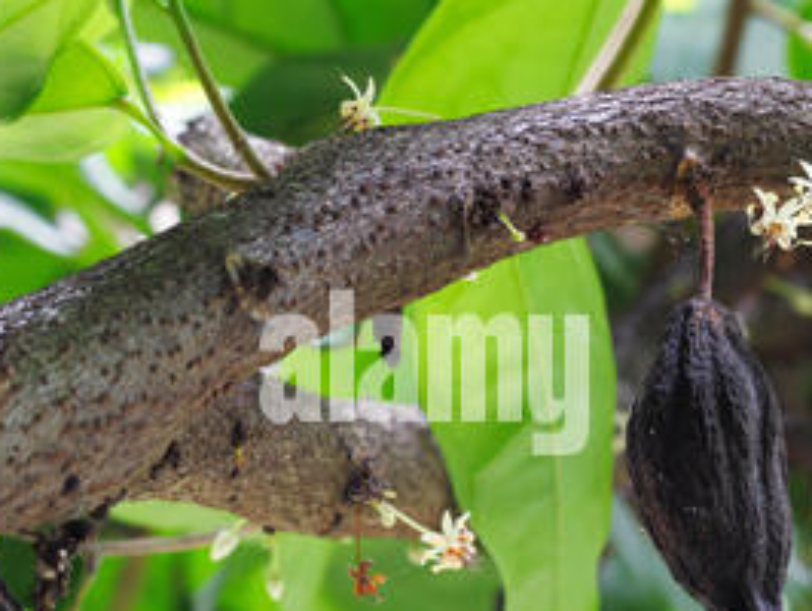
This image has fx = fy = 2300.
Quick one: the ripening cocoa pod at 715,468 or point 557,517, which is farther out from the camera?
[1] point 557,517
[2] the ripening cocoa pod at 715,468
Answer:
[1]
distance camera the leaf stem at 187,154
[1] 226 millimetres
[2] 419 millimetres
[3] 122 millimetres
[4] 776 millimetres
Answer:
[4]
how far is it point 551,151 to the leaf stem at 187,154
[1] 135 millimetres
[2] 18 millimetres
[3] 35 millimetres
[4] 69 millimetres
Answer:
[1]
the camera and point 496,438 more than 600 millimetres apart?
[1] Yes
[2] No
Answer:
[1]
What's the extra depth of point 529,349 beyond point 551,151?
[1] 100 millimetres
[2] 165 millimetres
Answer:
[2]
Give me the direct distance from point 557,517 to the ripening cocoa pod at 715,468.
[1] 233 millimetres
[2] 403 millimetres
Answer:
[1]
Determine the distance from point 496,438 to point 529,349.
[1] 41 millimetres
[2] 10 millimetres
[3] 5 millimetres
[4] 20 millimetres
Answer:
[1]
